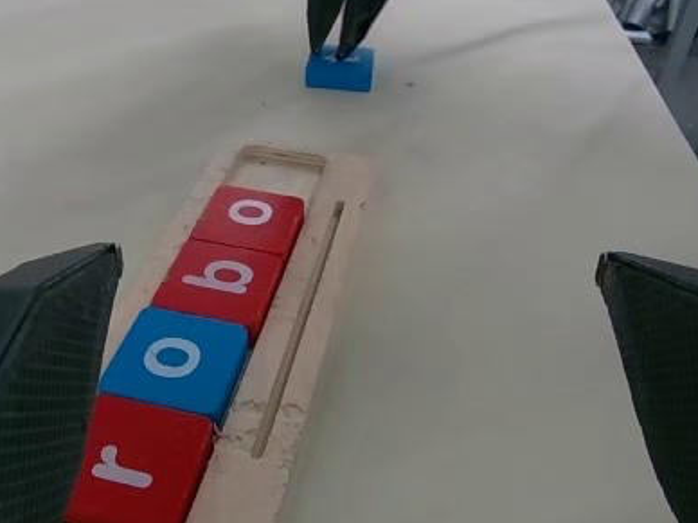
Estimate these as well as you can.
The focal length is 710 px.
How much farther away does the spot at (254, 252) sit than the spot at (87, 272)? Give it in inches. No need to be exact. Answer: 5
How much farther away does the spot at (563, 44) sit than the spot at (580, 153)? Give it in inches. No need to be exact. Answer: 3
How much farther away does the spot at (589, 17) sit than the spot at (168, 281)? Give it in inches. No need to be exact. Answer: 9
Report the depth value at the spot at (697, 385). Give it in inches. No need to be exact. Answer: 3
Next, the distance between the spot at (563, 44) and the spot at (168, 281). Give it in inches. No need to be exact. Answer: 11
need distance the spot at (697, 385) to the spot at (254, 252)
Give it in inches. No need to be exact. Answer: 6
